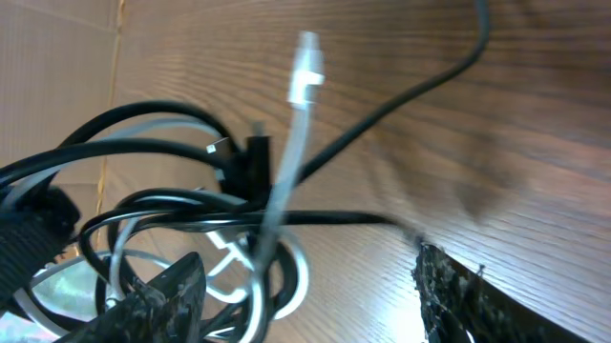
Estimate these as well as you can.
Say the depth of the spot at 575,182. Approximately 151 millimeters.
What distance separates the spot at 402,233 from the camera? Close to 214 millimeters.
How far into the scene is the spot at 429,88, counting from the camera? About 204 millimeters.
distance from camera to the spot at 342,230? I'd estimate 251 millimeters.
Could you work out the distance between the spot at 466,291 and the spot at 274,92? That's roughly 276 millimeters.
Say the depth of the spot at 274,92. That's 318 millimeters.
